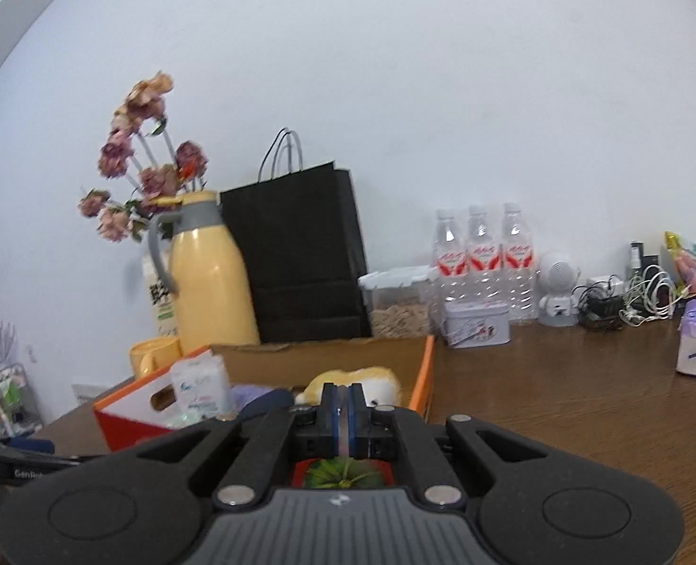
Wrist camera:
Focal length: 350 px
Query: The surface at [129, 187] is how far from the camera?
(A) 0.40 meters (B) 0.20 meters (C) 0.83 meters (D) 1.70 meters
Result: (C) 0.83 meters
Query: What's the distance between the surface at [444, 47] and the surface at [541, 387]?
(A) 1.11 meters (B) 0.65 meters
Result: (B) 0.65 meters
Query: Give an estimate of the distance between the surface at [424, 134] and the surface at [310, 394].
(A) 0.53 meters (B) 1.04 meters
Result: (A) 0.53 meters
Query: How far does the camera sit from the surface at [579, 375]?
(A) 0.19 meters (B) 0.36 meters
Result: (B) 0.36 meters
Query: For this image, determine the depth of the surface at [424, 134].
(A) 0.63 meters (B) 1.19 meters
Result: (A) 0.63 meters
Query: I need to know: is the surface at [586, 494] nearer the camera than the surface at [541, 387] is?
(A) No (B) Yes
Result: (B) Yes
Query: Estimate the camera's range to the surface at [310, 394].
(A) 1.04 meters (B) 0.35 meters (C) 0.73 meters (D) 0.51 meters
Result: (B) 0.35 meters
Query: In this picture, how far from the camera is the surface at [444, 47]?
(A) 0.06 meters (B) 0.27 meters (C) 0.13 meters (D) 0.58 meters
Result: (D) 0.58 meters
